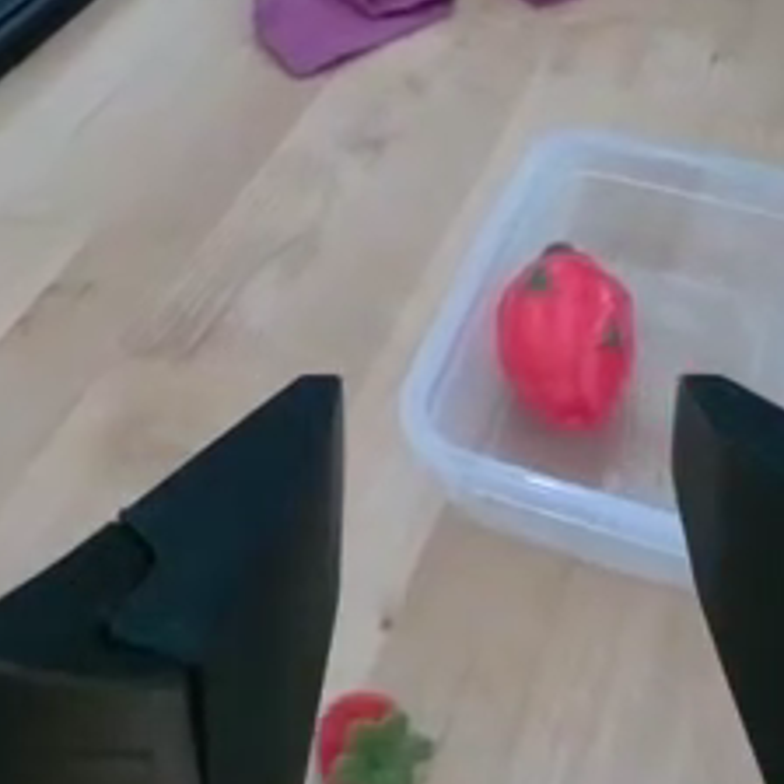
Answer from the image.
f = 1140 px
Width of the red fruit @ (565,302) please. Answer in cm.
=> 5.3
How far does the camera sit from the red fruit @ (565,302)? Answer in cm.
=> 37.7
